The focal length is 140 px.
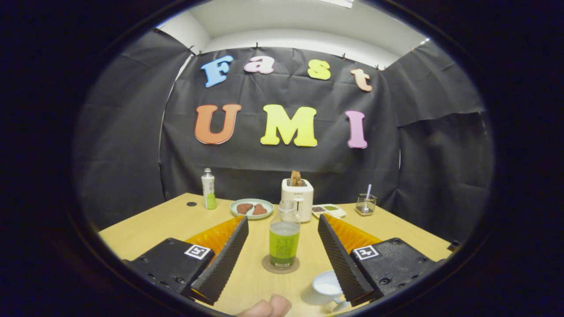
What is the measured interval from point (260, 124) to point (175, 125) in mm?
606

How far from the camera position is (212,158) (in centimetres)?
77.4

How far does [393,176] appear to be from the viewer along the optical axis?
85.9 cm

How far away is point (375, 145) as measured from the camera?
88.1 centimetres

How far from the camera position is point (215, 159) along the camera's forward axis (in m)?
0.777

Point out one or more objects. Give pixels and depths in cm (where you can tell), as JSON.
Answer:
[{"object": "white toaster", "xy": [298, 193], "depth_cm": 50.7}, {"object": "round coaster", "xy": [275, 270]}, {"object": "wire holder", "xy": [365, 203]}, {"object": "small tray", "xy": [328, 210], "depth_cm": 61.5}, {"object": "pale green plate", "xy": [249, 213]}, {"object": "white cup", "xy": [327, 288]}]

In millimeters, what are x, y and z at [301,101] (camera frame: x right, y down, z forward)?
(99, -452, 847)

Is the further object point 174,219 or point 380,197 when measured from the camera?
point 380,197

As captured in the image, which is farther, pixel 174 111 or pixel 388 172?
pixel 388 172

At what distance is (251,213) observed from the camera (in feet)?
1.848

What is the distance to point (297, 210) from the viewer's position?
1.654 feet

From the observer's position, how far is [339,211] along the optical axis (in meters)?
0.595

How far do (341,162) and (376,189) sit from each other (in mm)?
375

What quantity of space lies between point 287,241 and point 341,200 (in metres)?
0.727

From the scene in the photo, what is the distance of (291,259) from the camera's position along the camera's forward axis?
0.242 metres

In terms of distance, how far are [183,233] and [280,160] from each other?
657 mm

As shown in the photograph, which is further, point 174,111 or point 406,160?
point 406,160

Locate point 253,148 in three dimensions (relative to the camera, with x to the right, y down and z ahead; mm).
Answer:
(-188, -85, 809)
